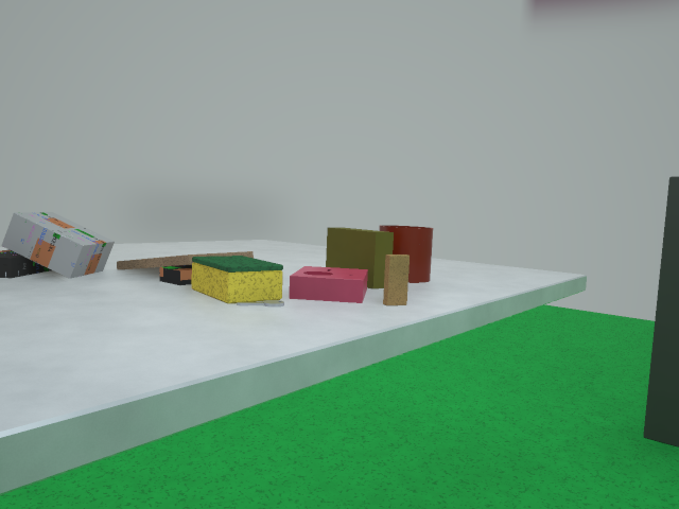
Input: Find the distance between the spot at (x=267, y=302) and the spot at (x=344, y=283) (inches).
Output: 3.6 in
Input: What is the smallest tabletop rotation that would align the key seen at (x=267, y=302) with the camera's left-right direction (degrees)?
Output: 27°
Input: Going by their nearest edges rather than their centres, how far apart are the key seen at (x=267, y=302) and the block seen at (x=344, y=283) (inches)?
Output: 1.3 in
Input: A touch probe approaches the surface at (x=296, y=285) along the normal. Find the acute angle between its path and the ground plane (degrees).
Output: 0°
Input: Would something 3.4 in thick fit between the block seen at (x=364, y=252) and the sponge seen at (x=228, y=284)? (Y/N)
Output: Y
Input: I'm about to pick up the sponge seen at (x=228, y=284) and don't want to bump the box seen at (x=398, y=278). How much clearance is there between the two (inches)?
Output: 4.4 in
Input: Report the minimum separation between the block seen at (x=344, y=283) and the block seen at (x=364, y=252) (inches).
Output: 0.4 in
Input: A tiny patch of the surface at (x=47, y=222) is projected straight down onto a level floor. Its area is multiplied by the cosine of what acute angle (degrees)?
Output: 21°
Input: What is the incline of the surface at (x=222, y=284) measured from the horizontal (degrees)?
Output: 90°
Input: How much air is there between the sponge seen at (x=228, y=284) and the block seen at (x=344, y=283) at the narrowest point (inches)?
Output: 0.4 in
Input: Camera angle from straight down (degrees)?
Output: 85°
